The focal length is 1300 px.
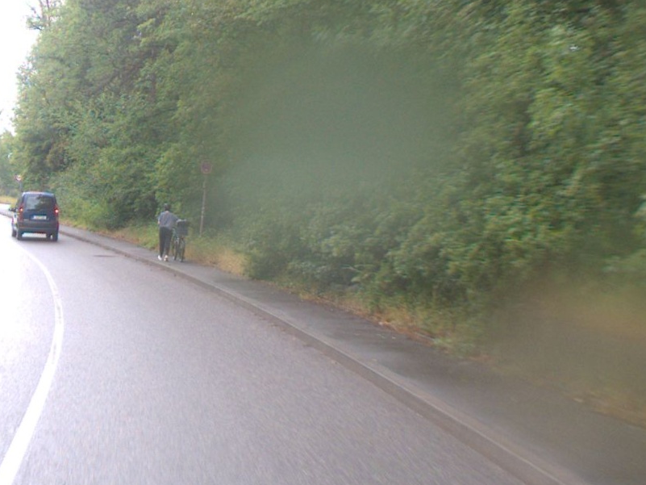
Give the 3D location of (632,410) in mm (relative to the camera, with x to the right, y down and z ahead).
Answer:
(2330, 1208, 10162)

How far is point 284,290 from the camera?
23927 millimetres

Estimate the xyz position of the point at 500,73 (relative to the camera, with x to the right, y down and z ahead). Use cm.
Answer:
(211, -193, 1580)

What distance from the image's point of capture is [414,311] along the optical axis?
18.1 metres

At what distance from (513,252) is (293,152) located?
10.2m

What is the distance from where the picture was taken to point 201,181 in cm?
4093

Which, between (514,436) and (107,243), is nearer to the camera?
(514,436)

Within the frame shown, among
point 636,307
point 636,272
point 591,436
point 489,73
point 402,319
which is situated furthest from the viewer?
point 402,319

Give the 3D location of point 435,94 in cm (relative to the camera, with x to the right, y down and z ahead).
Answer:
(139, -177, 1642)

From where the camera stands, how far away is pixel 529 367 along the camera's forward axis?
1261 cm

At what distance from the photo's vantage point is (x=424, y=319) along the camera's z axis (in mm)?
16910

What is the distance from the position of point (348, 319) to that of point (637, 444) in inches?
381

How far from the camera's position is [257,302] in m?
21.3

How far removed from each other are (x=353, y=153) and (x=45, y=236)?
31.5 meters

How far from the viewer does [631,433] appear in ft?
29.6

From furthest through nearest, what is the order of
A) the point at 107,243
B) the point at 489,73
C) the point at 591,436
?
the point at 107,243
the point at 489,73
the point at 591,436

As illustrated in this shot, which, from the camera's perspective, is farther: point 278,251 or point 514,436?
point 278,251

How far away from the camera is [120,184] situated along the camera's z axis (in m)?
49.6

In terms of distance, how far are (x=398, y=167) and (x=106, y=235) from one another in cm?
3725

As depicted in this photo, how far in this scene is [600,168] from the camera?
39.3 feet

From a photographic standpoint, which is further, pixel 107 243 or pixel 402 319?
pixel 107 243

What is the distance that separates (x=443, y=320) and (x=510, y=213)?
4.34 m

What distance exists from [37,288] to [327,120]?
6965 millimetres
